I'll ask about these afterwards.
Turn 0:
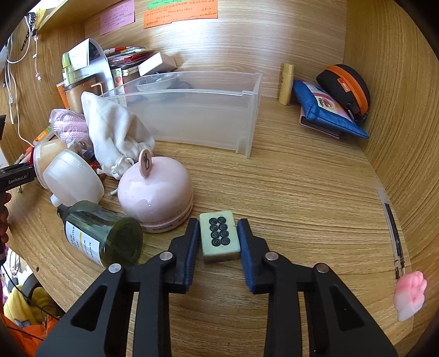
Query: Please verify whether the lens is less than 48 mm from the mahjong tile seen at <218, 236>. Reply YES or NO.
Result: NO
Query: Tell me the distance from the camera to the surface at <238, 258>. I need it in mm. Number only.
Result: 111
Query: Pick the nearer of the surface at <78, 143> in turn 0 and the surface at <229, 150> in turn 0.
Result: surface at <78, 143> in turn 0
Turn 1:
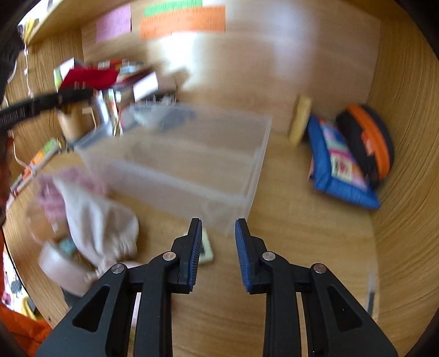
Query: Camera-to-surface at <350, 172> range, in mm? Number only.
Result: 178
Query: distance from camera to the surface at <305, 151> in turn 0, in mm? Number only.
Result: 210
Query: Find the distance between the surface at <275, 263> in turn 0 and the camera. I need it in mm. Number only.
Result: 70
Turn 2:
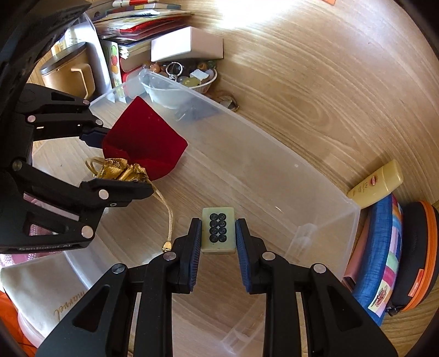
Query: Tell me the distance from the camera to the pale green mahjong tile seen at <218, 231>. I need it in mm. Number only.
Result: 117
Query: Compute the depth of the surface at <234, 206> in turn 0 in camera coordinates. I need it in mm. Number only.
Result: 146
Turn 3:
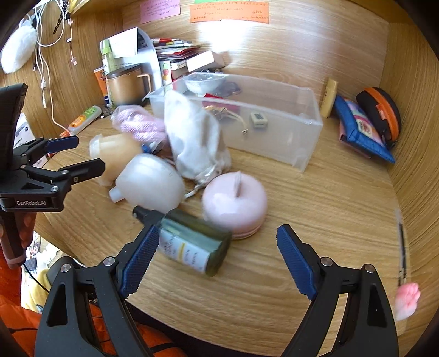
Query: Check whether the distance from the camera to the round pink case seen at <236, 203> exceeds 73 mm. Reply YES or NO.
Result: YES
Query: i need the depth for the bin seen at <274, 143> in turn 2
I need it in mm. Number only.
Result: 123
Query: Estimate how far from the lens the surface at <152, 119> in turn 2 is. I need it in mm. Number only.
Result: 139
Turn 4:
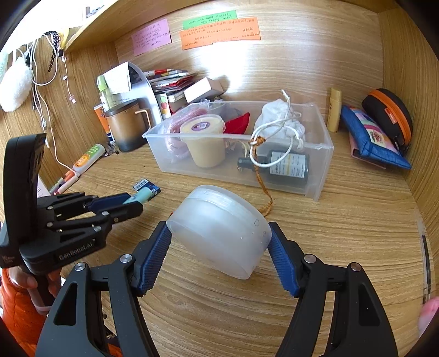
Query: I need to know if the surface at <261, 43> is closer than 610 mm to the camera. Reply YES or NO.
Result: YES
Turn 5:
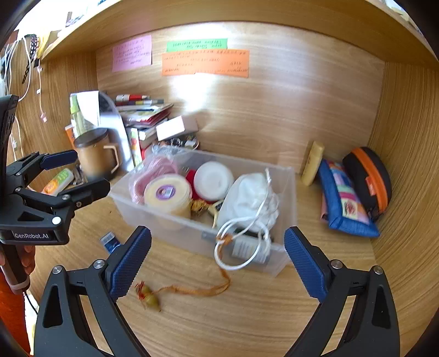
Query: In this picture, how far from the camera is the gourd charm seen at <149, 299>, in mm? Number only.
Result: 153
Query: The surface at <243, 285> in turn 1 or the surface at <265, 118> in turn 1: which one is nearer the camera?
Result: surface at <243, 285> in turn 1
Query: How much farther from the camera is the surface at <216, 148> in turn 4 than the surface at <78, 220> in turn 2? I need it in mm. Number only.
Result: 129
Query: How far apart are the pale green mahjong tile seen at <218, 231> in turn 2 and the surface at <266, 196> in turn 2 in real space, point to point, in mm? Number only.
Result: 81
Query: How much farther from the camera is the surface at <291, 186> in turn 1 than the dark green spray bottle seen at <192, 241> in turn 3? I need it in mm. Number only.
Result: 124
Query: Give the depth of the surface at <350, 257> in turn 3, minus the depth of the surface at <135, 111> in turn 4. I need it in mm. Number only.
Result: -209
